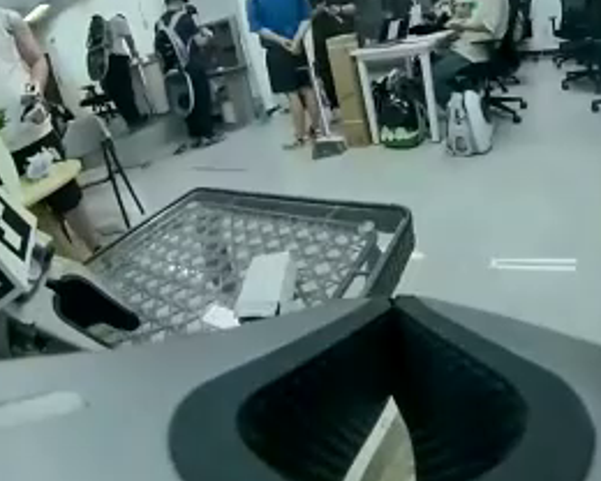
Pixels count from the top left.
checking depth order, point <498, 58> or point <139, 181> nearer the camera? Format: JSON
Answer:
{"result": "point <498, 58>"}
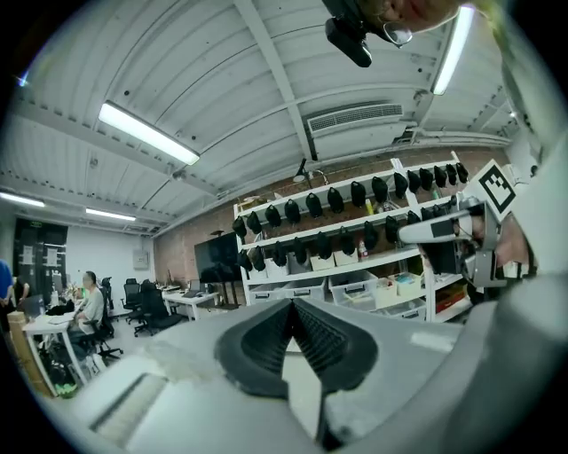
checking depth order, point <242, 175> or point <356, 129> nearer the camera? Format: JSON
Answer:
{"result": "point <356, 129>"}
